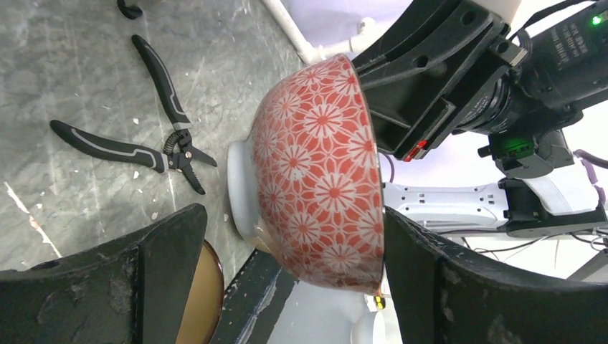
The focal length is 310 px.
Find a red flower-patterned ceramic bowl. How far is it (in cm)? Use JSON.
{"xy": [305, 189], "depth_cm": 10.4}
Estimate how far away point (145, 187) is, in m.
0.302
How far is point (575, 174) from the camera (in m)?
0.346
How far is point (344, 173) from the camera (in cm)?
10.0
